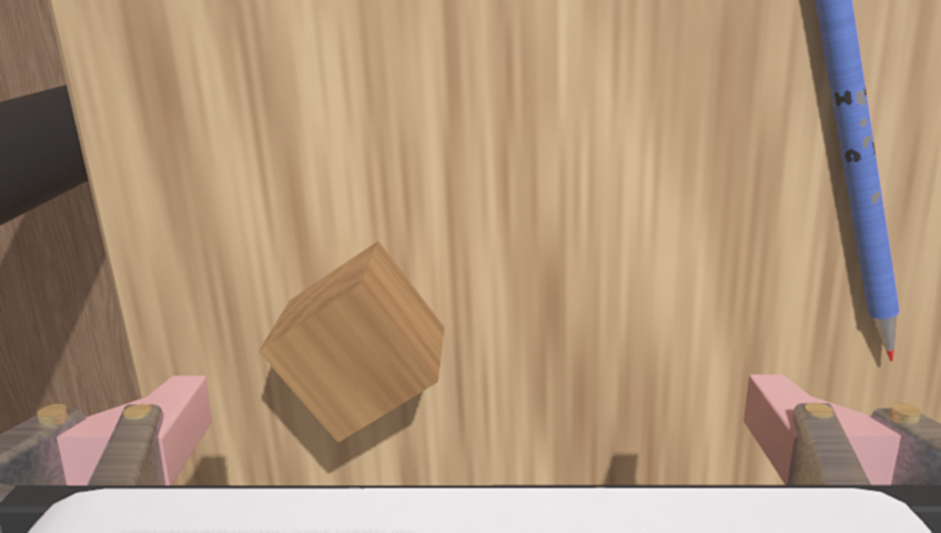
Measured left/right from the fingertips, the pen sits 9.3 centimetres to the right.
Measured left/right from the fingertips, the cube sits 2.8 centimetres to the left.
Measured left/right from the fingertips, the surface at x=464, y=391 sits 0.3 centimetres to the left.
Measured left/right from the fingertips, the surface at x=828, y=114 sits 8.7 centimetres to the right.
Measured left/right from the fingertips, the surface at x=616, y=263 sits 3.7 centimetres to the right.
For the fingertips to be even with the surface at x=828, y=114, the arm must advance 5.3 centimetres.
